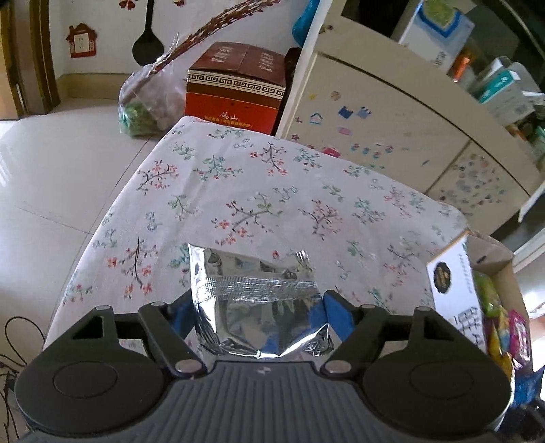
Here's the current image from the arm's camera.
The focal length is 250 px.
(1) Point 152,93 is how far from the camera?
Solution: 24.1 in.
(2) Where in the image can you see a red-brown carton?
Solution: 235,89
(3) From the camera, how far is the silver foil snack packet at 259,300?
Solution: 5.1 in.
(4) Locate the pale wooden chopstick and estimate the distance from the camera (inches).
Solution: No pale wooden chopstick visible.
(5) Point 463,143 or point 115,383, which one's closer?
Solution: Point 115,383.
